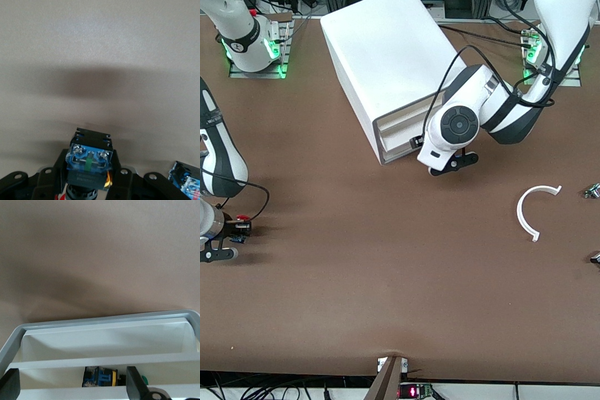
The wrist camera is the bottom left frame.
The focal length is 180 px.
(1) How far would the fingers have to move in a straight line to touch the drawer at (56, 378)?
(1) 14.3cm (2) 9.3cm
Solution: (2) 9.3cm
